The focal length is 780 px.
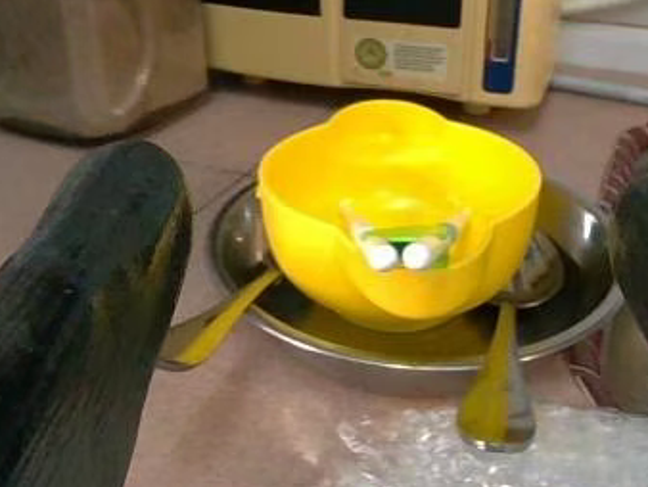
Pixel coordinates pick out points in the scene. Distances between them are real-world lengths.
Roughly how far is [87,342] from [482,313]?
221mm

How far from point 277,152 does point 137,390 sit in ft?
0.72

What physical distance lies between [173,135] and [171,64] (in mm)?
41

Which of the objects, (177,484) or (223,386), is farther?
(223,386)

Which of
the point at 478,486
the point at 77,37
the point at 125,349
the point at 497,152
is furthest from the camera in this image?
the point at 77,37

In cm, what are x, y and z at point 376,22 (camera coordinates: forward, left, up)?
(43.3, -3.1, 12.8)

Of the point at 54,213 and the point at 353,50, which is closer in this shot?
the point at 54,213

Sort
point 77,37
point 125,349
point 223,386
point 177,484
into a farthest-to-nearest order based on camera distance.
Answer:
point 77,37
point 223,386
point 177,484
point 125,349

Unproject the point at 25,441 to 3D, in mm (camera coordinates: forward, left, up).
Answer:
(63, 23, -16)

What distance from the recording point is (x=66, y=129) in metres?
0.43

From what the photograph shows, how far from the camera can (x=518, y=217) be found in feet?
0.85

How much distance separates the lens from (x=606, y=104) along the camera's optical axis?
0.49 metres

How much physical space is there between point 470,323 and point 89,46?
25.3cm

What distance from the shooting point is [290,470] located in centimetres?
23.3

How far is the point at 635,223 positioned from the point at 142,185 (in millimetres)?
61

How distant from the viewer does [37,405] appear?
0.06 metres

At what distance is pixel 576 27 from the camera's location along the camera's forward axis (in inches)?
21.47

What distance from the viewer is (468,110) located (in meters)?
0.46

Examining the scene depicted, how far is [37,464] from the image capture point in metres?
0.07

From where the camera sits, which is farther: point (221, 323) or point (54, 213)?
point (221, 323)

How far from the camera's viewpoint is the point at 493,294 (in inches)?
11.21

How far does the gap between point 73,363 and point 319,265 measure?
19.0 centimetres

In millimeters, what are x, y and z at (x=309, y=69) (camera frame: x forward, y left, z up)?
(463, 8, 106)
